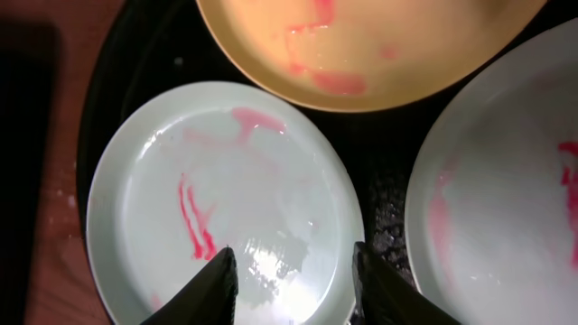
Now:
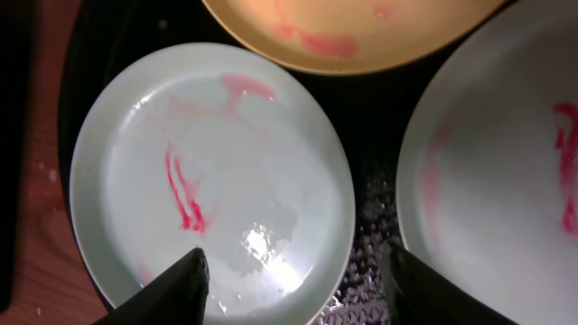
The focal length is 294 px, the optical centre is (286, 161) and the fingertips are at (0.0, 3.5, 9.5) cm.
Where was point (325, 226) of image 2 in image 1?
[335, 258]
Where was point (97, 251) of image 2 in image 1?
[111, 279]
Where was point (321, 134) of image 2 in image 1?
[331, 168]
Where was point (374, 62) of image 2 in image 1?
[383, 100]
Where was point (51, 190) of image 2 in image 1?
[68, 216]
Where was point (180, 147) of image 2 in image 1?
[193, 178]
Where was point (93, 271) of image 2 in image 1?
[105, 298]
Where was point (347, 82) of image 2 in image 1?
[356, 121]
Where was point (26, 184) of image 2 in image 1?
[44, 211]
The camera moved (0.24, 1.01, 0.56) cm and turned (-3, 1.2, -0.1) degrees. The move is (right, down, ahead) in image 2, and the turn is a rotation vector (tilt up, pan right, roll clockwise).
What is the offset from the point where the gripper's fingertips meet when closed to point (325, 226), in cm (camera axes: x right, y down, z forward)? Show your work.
Same point in image 1: (335, 258)
Lens distortion: small
With the camera's turn undone = (335, 258) rotated by (3, -1.2, 0.1) degrees = (328, 241)
Shift in y = 241 - 226 = 15 px
Pixels from centre = 241 - 161 = 80 px
Depth = (focal length · move down - pixels from centre · move ahead) / shift = (294 · 1.01 - 80 · 0.56) / 15 = (296.94 - 44.8) / 15 = 252.14 / 15 = 16.8 cm
Right of the camera = (x - centre x) · depth / focal length = (325 - 286) · 16.8 / 294 = 2.2 cm
Down from the camera = (y - centre y) · depth / focal length = (226 - 161) · 16.8 / 294 = 3.7 cm
Offset = (right, down, depth) - fingertips = (2.2, 3.7, 16.8) - (0.0, 3.5, 9.5) = (2.2, 0.2, 7.3) cm
If I closed now, would that point be between the fingertips? no
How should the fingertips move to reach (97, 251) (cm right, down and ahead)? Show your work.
Same point in image 1: (111, 279)
Lens distortion: small
With the camera's turn undone = (111, 279) rotated by (3, -1.2, 0.1) degrees = (106, 263)
Shift in y = 263 - 251 = 12 px
Pixels from centre = 263 - 161 = 102 px
Depth = (focal length · move down - pixels from centre · move ahead) / shift = (294 · 1.01 - 102 · 0.56) / 12 = (296.94 - 57.12) / 12 = 239.82 / 12 = 20.0 cm
Right of the camera ≈ -13.0 cm
Down from the camera ≈ 6.2 cm
Offset = (right, down, depth) - fingertips = (-13.0, 6.2, 20.0) - (0.0, 3.5, 9.5) = (-13.0, 2.7, 10.5) cm
If I closed now, would that point be between the fingertips? no
